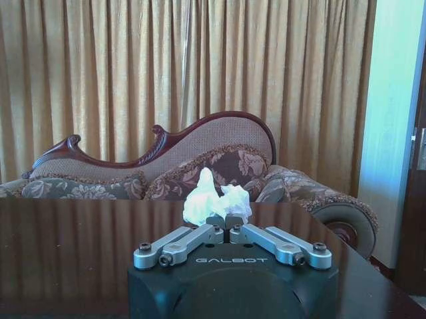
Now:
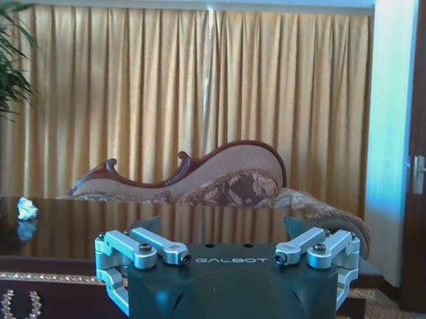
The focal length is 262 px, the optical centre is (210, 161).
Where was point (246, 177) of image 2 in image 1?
[231, 154]
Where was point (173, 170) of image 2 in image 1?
[148, 147]
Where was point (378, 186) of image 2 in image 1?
[375, 161]
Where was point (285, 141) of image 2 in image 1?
[274, 112]
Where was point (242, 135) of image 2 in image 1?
[227, 105]
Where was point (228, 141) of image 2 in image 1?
[211, 112]
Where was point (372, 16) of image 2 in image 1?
out of view
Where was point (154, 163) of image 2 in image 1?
[127, 138]
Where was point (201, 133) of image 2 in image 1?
[180, 104]
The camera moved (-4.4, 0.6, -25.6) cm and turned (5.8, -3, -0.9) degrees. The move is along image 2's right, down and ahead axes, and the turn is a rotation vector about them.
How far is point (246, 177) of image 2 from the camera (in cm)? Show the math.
Same point in image 1: (231, 154)
Lens distortion: small
Without the rotation = (231, 154) rotated by (-5.8, 3, 0.9) degrees = (245, 181)
Shift in y = 181 − 177 = 4 px, too small to triangulate
Depth ≈ 176.4 cm
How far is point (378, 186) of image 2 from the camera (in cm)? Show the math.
Same point in image 1: (375, 161)
Lens distortion: small
Without the rotation = (375, 161) rotated by (-5.8, 3, 0.9) degrees = (396, 191)
Shift in x = 396 − 378 = 18 px
Pixels from centre = 396 − 210 = 186 px
Depth = (focal length × move right − pixels from centre × move ahead) ÷ shift = (262 × (-4.4) − 186 × (-25.6)) ÷ 18 = (-1152.8 − (-4761.6)) ÷ 18 = 3608.8 ÷ 18 = 200.5 cm
